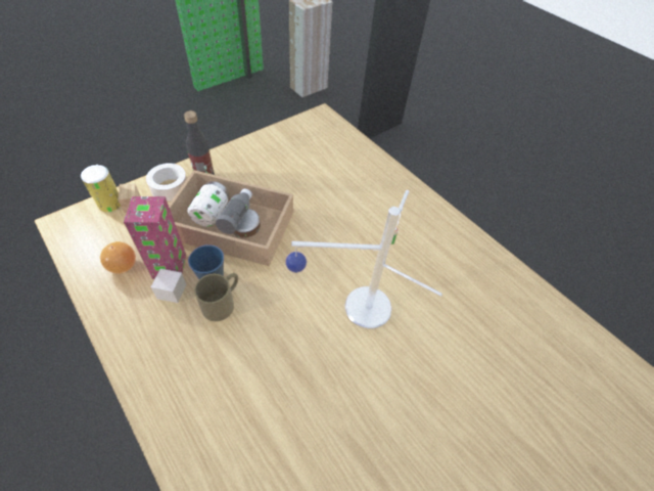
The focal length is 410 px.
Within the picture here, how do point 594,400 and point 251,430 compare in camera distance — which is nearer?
point 251,430

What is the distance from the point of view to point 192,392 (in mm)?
875

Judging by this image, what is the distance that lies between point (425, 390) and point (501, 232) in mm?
1708

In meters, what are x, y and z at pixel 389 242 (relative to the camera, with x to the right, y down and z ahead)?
(0.122, -0.005, 0.799)

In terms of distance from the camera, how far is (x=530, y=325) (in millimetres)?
1018

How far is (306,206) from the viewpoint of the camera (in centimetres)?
122.1

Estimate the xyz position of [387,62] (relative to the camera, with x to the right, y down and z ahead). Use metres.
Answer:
(0.357, -1.072, 2.424)

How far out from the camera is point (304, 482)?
2.576ft

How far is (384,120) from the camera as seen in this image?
9.150 ft

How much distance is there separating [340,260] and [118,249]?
55.5 centimetres

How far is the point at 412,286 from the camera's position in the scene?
1068 mm

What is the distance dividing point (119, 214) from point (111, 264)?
0.742 feet

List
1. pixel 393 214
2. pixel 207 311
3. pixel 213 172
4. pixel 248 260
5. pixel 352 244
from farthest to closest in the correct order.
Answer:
pixel 213 172 → pixel 248 260 → pixel 207 311 → pixel 352 244 → pixel 393 214

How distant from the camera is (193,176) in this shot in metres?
1.173

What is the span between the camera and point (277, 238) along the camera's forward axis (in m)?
1.093

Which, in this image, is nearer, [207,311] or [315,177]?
[207,311]

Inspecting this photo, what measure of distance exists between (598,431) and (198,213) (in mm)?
1059
